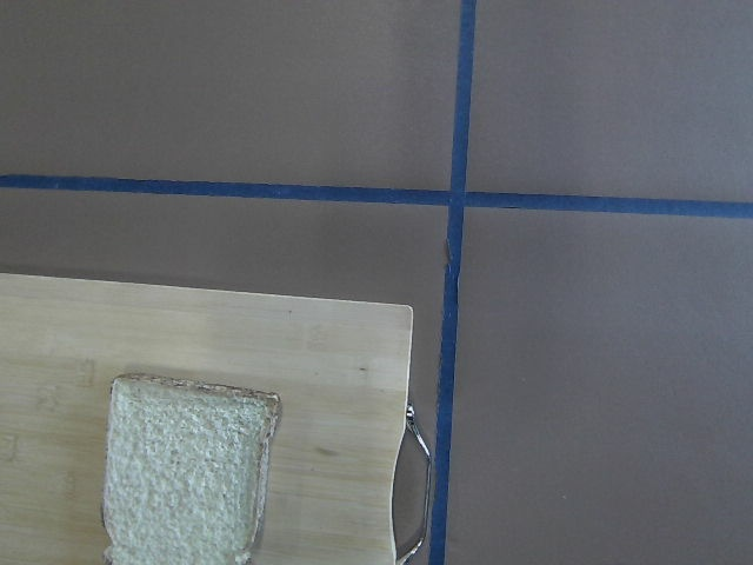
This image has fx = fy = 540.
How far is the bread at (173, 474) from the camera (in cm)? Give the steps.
True size ≈ 10.5 cm
Edge pixels: (106, 467), (264, 484)
Apparent size = √((264 - 106)² + (484 - 467)²) = 159 px
Depth = focal length · true size / apparent size = 540 · 10.5 / 159 = 35.7 cm
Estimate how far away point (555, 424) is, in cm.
35.8
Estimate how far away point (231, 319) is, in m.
0.369
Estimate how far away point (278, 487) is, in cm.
35.8
